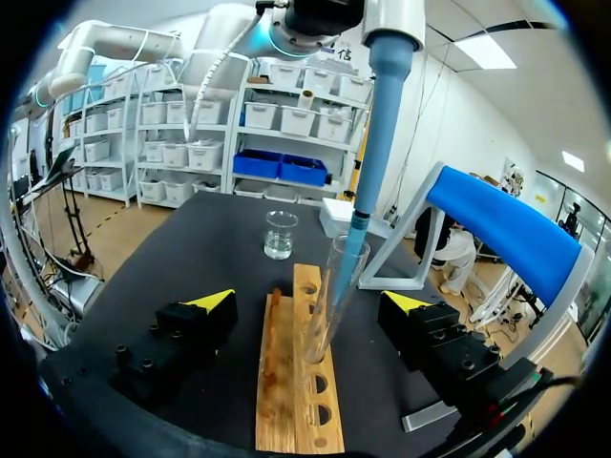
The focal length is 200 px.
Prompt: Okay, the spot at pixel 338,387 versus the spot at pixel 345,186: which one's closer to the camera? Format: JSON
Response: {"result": "spot at pixel 338,387"}

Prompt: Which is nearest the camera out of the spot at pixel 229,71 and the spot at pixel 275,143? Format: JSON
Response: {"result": "spot at pixel 229,71"}

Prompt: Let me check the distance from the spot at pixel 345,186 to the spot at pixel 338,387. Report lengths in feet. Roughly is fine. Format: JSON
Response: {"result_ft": 6}

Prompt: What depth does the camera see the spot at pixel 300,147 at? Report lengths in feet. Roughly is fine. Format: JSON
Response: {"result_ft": 7}

